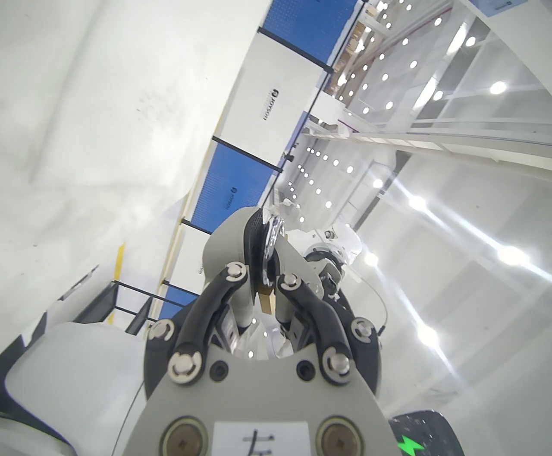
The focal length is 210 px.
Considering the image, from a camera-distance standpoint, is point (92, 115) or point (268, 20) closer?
point (92, 115)

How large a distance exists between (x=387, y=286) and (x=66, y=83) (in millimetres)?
8913

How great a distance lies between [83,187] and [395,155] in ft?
33.426

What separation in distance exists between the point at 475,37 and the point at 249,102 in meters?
8.535

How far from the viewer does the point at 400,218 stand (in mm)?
7639

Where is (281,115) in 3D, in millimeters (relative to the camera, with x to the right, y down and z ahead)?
(186, -1589, 2885)

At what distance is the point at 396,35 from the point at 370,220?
8.225 meters

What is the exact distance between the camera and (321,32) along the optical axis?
238.3 cm

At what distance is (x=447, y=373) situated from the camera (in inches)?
211.37

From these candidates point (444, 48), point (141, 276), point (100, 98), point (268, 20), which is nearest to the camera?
point (100, 98)

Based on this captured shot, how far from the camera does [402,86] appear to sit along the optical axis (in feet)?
26.074

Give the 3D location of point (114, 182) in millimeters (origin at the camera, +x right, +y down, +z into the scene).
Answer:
(-199, -60, 259)

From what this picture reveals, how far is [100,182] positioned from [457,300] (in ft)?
26.380

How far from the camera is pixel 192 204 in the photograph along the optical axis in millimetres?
3706

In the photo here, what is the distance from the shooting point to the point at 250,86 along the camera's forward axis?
2731 mm

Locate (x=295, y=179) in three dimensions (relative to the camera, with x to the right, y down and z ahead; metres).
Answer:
(1.495, -2.692, 11.426)

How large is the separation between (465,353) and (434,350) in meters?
0.799

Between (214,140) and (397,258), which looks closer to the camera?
(214,140)

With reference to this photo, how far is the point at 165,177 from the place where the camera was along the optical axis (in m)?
0.422

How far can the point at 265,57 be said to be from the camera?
2562mm

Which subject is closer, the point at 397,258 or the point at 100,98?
the point at 100,98

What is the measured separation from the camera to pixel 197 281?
15.417 feet

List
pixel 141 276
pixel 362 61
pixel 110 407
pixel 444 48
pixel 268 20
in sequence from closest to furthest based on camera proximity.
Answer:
pixel 110 407, pixel 268 20, pixel 141 276, pixel 444 48, pixel 362 61
